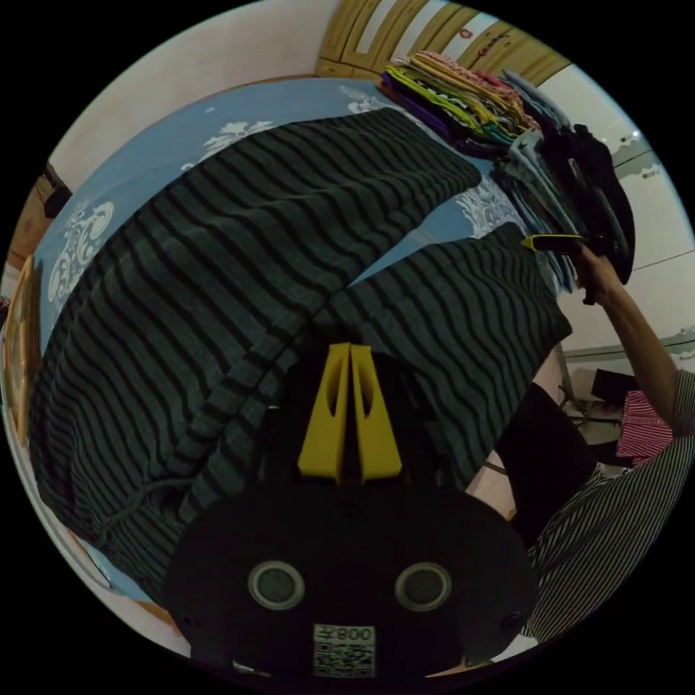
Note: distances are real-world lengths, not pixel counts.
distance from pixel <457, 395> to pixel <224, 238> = 13.4 inches.
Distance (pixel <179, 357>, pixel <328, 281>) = 7.4 inches.
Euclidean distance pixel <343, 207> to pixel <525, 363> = 15.2 inches.
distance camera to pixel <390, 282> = 9.1 inches.
